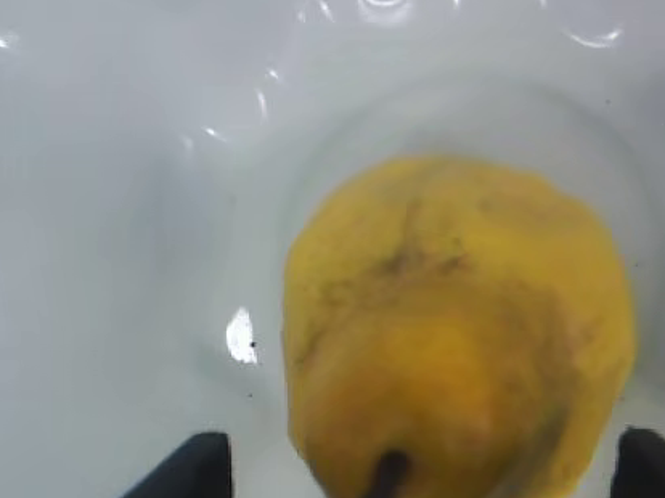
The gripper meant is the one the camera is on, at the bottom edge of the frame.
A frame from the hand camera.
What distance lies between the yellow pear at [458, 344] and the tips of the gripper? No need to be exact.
3 centimeters
